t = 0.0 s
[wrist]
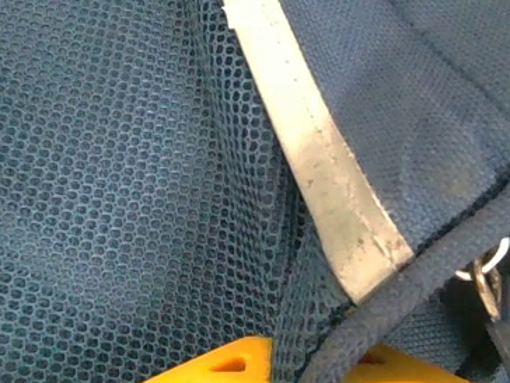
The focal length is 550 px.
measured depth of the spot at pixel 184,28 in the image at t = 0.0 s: 12.8 centimeters
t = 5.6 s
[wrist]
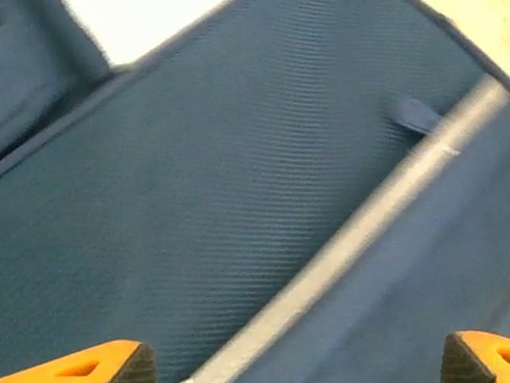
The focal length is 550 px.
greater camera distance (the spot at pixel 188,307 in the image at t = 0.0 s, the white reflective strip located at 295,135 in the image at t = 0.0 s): The spot at pixel 188,307 in the image at t = 0.0 s
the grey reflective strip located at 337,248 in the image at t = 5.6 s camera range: 20.6 centimeters
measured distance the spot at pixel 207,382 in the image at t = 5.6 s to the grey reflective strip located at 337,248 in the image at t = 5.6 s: 6.5 centimeters
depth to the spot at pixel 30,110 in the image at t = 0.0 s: 12.4 centimeters
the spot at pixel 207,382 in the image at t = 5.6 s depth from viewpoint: 18.2 centimeters
